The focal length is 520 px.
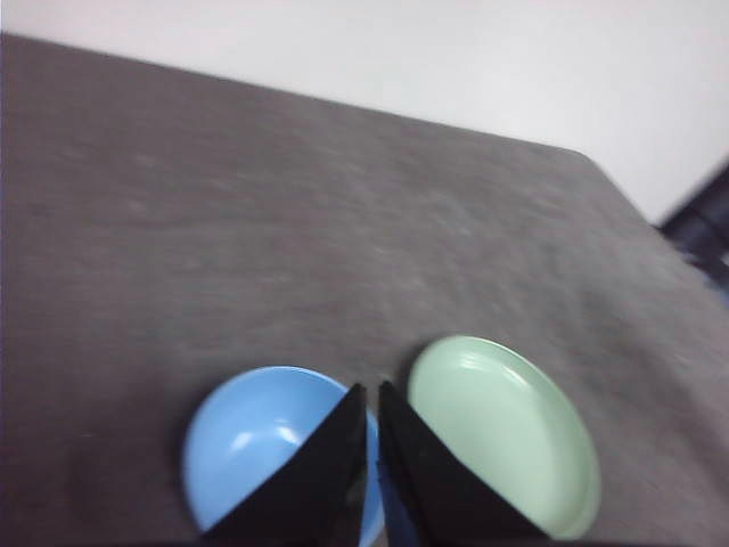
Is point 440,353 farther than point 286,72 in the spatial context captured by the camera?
No

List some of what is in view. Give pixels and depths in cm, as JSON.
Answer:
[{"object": "plate", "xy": [506, 432], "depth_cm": 50.1}, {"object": "bowl", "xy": [253, 445], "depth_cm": 37.7}]

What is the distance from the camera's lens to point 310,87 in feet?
2.566

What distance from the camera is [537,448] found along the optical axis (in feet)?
1.661

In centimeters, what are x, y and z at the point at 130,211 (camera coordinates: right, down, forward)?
(-22.6, -5.9, 48.5)

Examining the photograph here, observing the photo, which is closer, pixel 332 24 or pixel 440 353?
pixel 440 353

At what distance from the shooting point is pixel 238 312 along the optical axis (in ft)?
1.512

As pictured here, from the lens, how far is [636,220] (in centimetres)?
105.7

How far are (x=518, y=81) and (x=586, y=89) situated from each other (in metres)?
0.176

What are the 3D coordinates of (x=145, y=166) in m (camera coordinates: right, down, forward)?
(-0.234, -0.110, 0.534)

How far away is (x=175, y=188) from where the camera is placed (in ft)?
1.744

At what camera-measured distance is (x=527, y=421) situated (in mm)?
525

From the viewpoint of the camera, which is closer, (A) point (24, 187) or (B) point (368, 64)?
(A) point (24, 187)

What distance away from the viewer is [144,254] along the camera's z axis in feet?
1.504

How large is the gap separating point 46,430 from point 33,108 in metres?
0.349

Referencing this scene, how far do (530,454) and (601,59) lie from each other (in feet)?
2.601

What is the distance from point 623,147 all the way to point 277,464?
1.158 meters

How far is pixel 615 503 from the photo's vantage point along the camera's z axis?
509 millimetres
